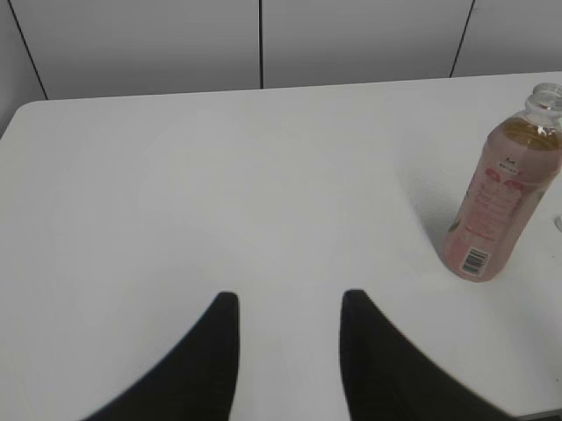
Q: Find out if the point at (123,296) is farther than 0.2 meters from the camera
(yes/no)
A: yes
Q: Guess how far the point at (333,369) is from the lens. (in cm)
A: roughly 38.9 centimeters
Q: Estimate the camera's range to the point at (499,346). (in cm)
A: roughly 40.8 centimeters
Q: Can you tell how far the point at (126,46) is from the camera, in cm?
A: roughly 75.1 centimeters
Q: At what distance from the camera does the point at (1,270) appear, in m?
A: roughly 0.469 meters
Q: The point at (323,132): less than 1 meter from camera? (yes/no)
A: yes
